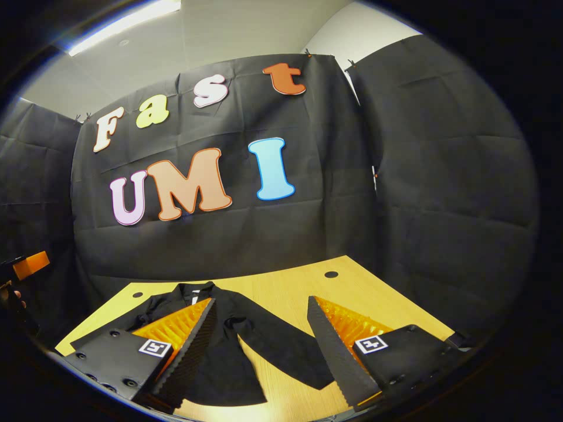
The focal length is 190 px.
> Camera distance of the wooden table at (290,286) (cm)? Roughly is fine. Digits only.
62
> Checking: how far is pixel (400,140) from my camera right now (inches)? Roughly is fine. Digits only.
28
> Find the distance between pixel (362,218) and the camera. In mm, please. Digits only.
853
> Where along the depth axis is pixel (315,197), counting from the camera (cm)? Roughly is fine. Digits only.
82
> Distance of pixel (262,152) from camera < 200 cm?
yes
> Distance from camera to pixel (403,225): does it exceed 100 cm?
no
